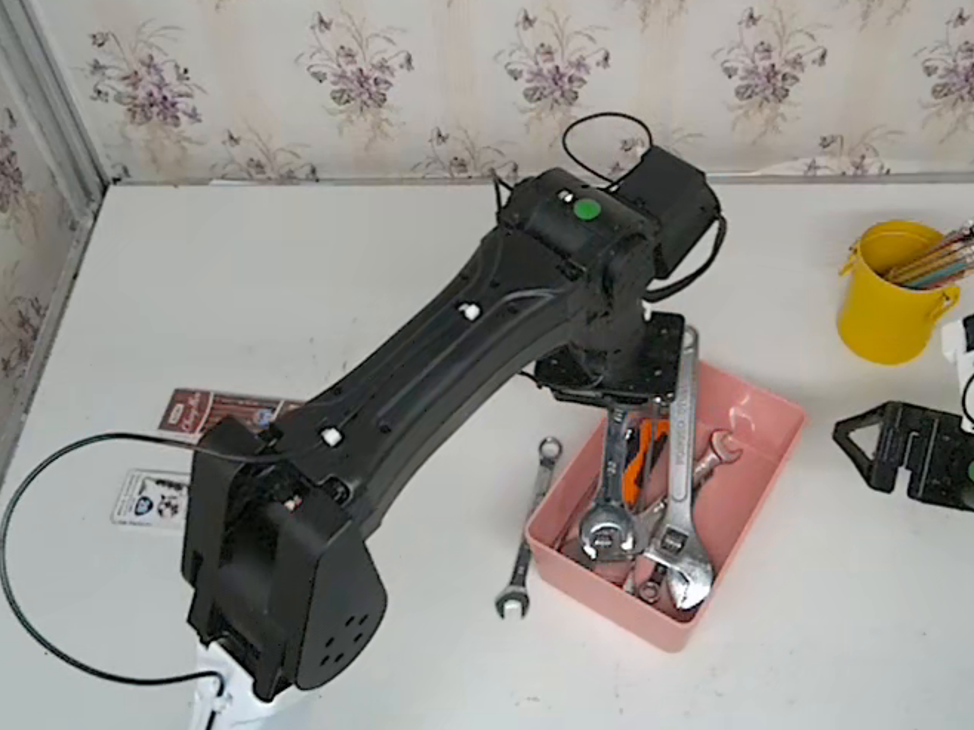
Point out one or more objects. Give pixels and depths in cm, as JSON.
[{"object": "colored pencils bunch", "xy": [956, 255], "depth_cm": 96.3}, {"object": "yellow pencil cup", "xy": [875, 313], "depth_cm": 100.4}]
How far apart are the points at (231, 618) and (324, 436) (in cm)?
11.9
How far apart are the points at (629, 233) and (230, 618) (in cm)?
29.1
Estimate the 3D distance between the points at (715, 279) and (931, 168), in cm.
64.8
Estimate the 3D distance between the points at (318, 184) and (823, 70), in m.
0.586
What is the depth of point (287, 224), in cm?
125.9
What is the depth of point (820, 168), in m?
1.267
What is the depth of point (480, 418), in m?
0.589
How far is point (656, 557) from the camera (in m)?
0.918
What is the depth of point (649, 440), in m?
0.985
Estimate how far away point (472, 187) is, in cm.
125.5
